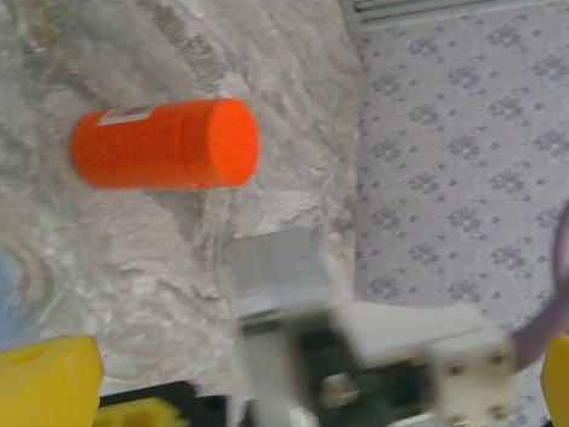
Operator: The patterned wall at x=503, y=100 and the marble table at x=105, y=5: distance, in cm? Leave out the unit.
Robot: 60
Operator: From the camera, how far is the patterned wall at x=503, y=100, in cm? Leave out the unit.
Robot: 71
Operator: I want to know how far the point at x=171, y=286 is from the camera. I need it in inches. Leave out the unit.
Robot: 15
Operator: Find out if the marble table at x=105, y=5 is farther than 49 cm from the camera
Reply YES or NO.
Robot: NO
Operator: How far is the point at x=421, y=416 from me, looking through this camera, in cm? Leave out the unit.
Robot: 10
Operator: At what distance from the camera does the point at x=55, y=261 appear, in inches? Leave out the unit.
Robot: 12
